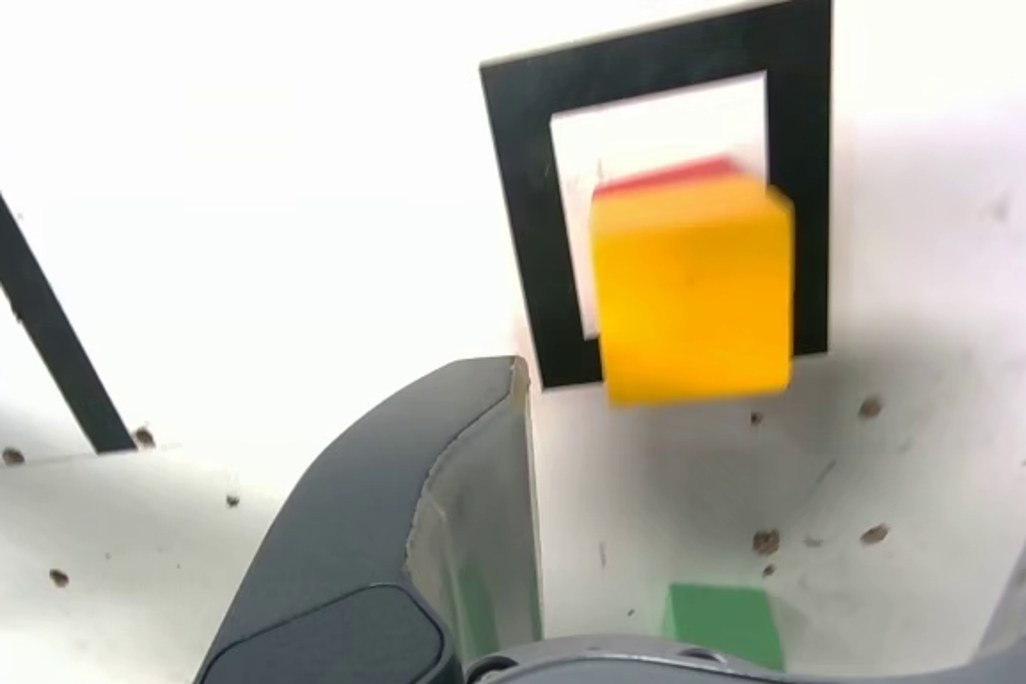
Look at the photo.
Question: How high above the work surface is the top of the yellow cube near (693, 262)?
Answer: Around 8.3 cm

